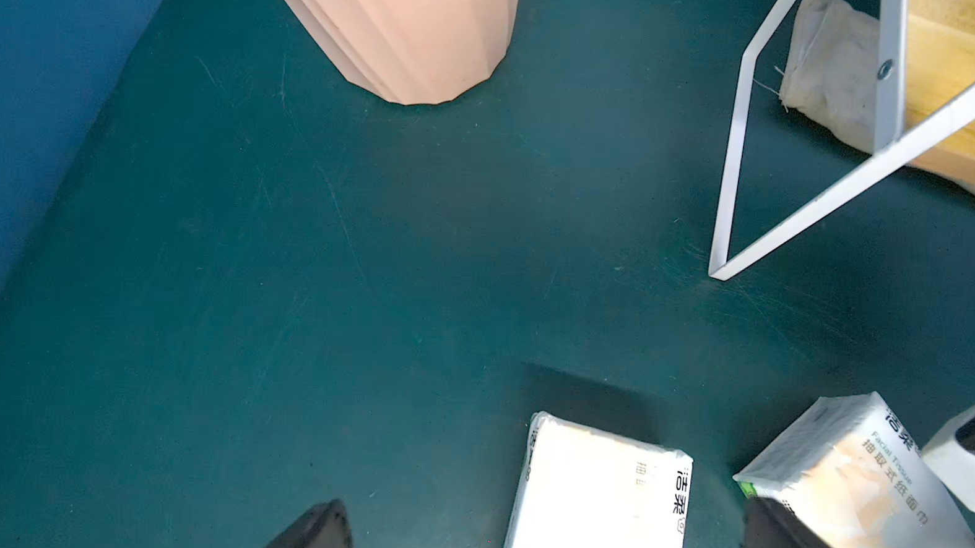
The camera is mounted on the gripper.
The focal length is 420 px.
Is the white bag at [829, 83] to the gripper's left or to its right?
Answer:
Right.
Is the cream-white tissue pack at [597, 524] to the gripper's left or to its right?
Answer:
Right.
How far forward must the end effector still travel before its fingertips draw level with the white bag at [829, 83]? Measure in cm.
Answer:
29.8cm.
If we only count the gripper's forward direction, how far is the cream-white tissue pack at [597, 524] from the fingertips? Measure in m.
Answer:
0.070m.
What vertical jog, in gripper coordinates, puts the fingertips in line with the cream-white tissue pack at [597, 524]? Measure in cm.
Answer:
12.0cm down.
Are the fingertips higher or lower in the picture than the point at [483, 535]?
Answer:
Higher.
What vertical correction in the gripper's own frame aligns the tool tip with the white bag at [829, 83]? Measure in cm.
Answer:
5.6cm up.
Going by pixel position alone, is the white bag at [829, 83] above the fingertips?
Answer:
Yes.
